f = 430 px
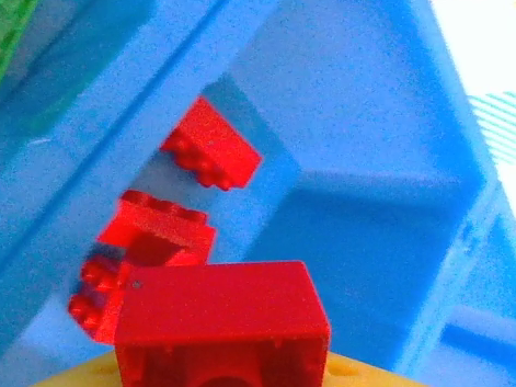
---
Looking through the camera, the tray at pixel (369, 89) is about 192 millimeters away.
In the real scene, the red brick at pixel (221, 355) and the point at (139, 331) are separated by 13 millimeters, point to point.
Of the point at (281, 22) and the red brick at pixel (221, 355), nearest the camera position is the red brick at pixel (221, 355).
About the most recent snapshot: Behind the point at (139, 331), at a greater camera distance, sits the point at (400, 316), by 124 millimeters.
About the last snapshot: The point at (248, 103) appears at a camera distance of 243 millimeters.
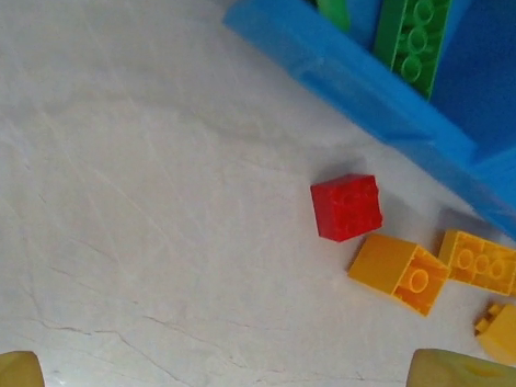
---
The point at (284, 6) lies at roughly 170 millimeters from the camera.
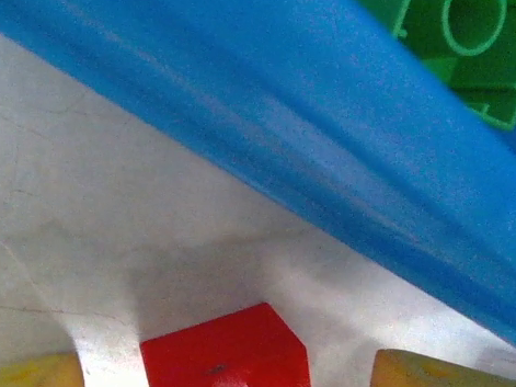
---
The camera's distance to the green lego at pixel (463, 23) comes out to 81 millimeters.
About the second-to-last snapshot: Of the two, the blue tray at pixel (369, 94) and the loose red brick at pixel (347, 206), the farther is the loose red brick.
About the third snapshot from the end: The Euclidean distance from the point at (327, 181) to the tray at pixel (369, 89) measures 79 millimeters.
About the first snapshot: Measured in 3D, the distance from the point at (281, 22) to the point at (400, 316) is 133 millimeters.
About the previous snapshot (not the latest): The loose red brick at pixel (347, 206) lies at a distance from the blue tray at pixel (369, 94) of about 66 millimeters.
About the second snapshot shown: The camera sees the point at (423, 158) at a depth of 241 millimeters.
